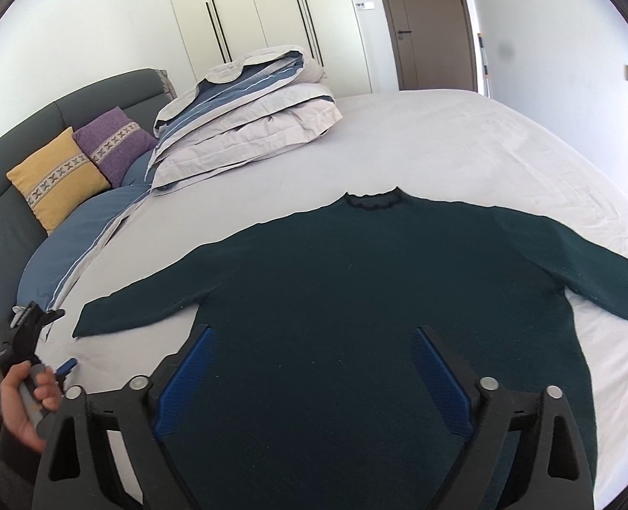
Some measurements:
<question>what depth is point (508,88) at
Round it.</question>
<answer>Around 141 cm.</answer>
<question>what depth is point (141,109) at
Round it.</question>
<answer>Around 120 cm.</answer>
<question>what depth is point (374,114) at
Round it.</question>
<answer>Around 87 cm.</answer>
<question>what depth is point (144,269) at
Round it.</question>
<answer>Around 45 cm.</answer>
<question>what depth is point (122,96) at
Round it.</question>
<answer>Around 108 cm.</answer>
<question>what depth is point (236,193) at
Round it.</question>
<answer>Around 59 cm.</answer>
